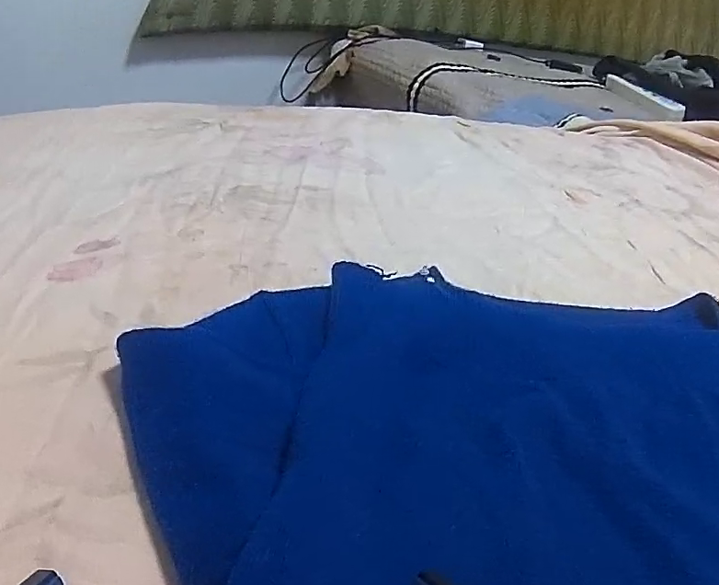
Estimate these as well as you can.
Where in the image can you see the dark blue garment?
Answer: (569, 468)
What distance separates the surface at (707, 188) from the camera?
Answer: 62.4 cm.
How far is the surface at (341, 409) from where the picture was taken?
Answer: 23.6 cm.
